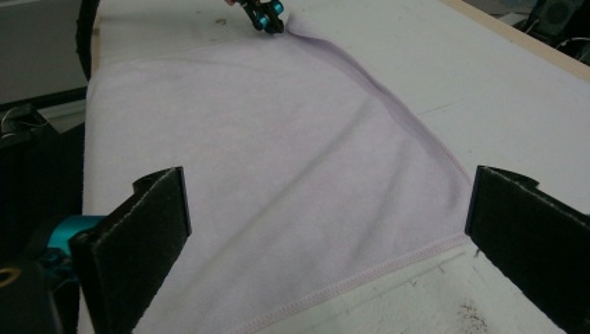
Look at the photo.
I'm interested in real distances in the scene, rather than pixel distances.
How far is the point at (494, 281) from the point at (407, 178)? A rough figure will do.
about 9cm
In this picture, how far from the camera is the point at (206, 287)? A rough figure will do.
about 20cm
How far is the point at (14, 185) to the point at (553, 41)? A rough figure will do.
about 184cm
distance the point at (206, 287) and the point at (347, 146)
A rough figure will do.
about 16cm
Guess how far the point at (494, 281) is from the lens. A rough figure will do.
about 20cm
